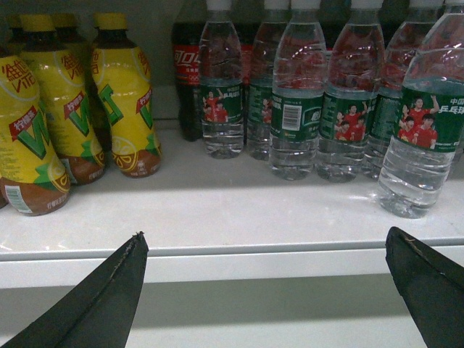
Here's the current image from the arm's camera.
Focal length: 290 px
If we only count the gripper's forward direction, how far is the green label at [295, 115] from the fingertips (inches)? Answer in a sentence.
Along the gripper's pointing direction, the green label at [295, 115] lies ahead of the fingertips by 10.6 inches.
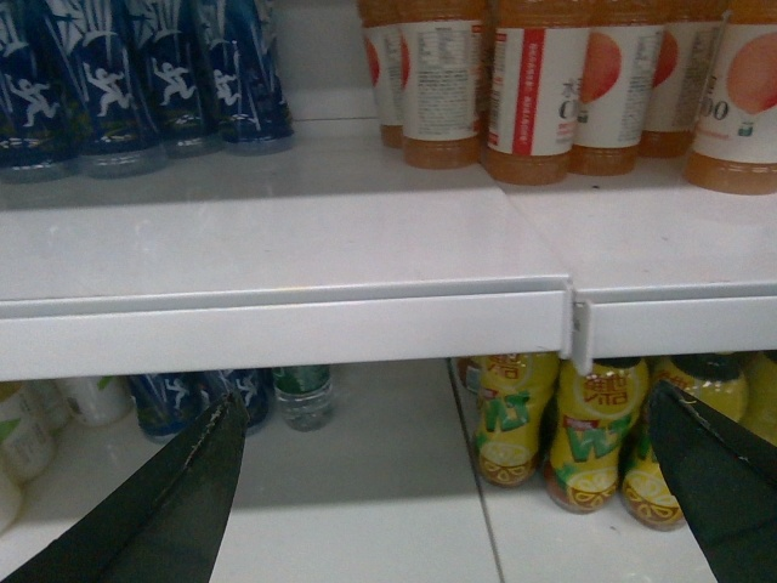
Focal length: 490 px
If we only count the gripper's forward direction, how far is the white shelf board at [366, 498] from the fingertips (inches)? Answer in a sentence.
Along the gripper's pointing direction, the white shelf board at [366, 498] lies ahead of the fingertips by 9.4 inches.
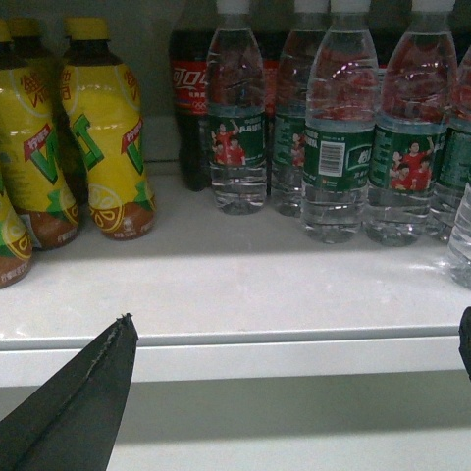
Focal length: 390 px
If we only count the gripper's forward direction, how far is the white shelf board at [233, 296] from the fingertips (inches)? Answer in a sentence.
Along the gripper's pointing direction, the white shelf board at [233, 296] lies ahead of the fingertips by 7.5 inches.
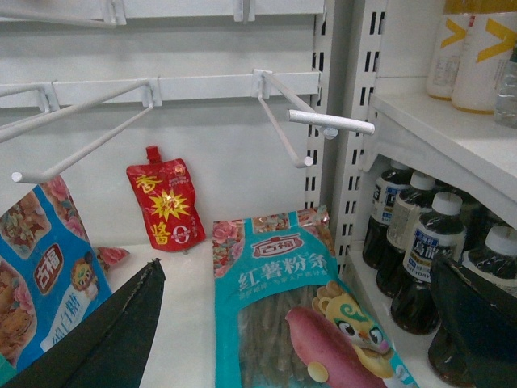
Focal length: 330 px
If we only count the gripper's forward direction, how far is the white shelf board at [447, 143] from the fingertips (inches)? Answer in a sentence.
Along the gripper's pointing direction, the white shelf board at [447, 143] lies ahead of the fingertips by 8.4 inches.
